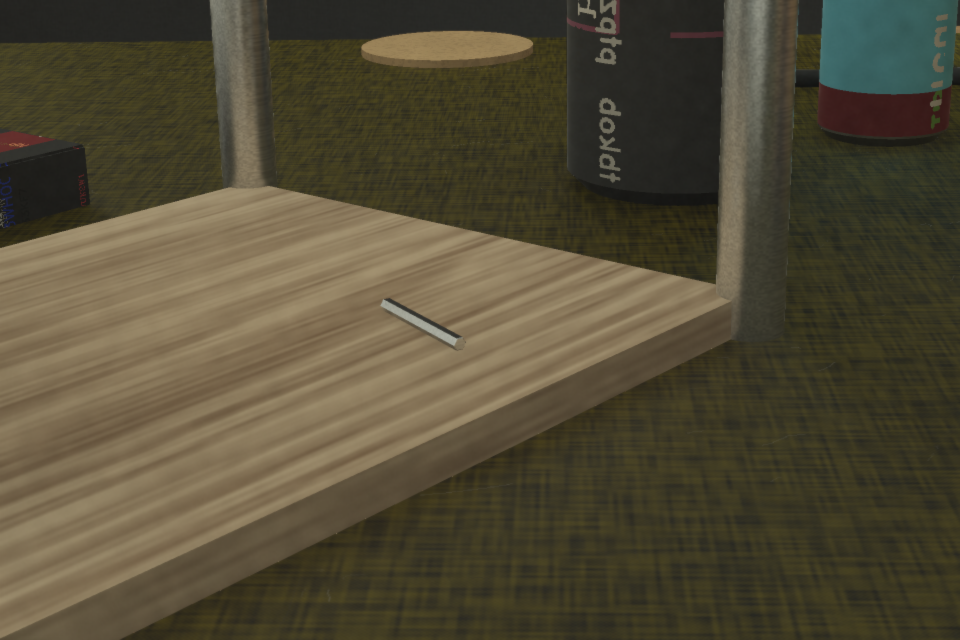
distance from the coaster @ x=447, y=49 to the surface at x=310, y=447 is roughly 0.545 meters
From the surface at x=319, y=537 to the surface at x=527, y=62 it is 0.551 meters.
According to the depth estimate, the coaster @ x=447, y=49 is 0.878 meters from the camera.
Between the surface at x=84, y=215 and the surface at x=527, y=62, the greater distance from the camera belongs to the surface at x=527, y=62.
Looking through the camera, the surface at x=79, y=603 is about 0.297 meters away.
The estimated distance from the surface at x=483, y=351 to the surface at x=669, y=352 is 0.051 meters.
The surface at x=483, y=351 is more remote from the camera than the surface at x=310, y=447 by 0.055 meters.
